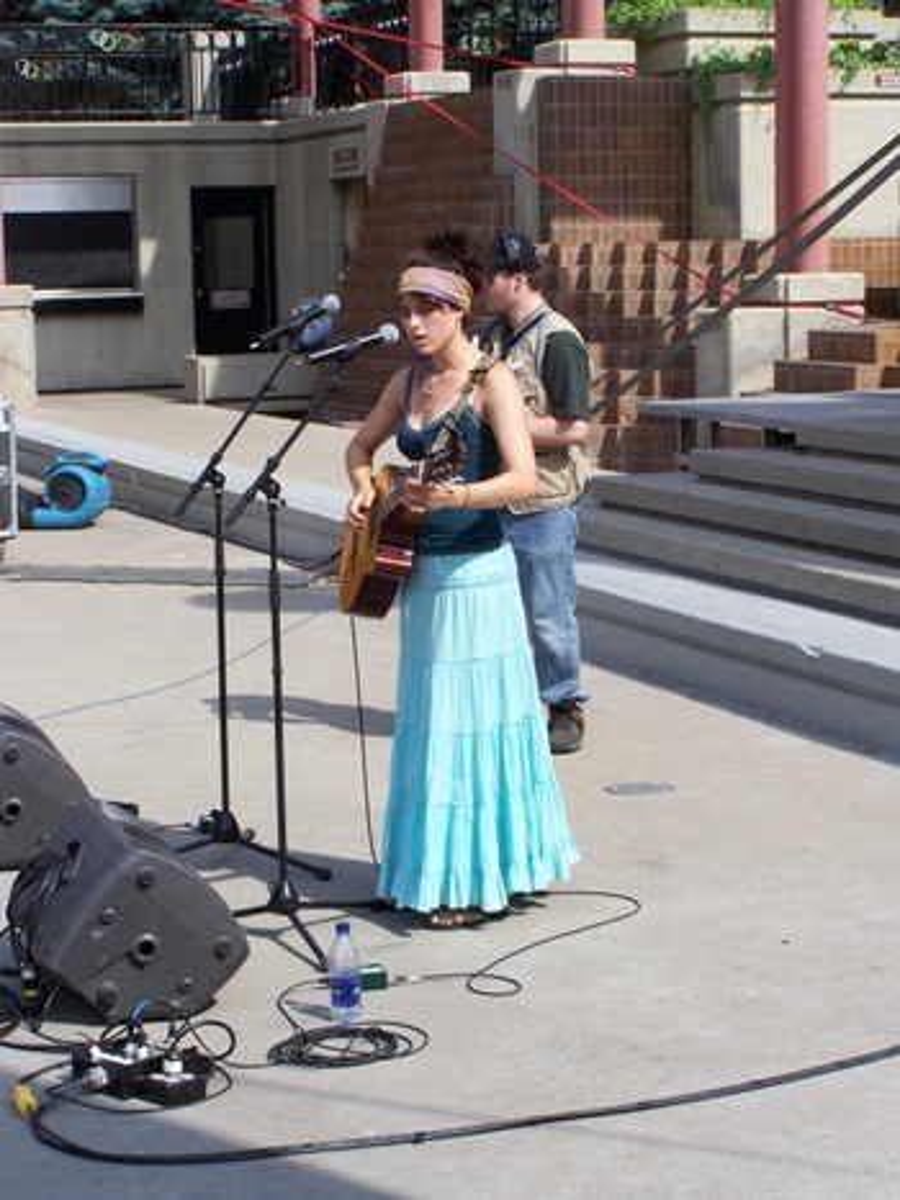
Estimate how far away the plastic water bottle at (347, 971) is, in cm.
723.3
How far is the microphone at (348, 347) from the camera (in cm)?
824.5
